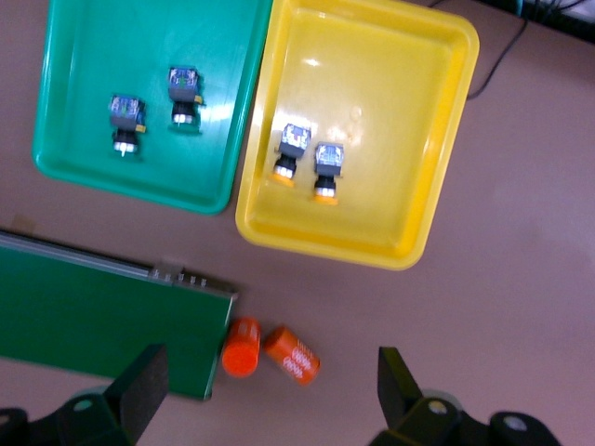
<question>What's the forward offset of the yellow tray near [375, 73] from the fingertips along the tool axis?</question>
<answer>That'd be 13.4 in.</answer>
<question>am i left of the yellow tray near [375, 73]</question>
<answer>yes</answer>
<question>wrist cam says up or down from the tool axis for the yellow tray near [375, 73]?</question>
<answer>I'd say up.</answer>
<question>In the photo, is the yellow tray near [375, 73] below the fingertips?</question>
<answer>No.</answer>
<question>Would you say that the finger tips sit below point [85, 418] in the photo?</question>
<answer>No.</answer>
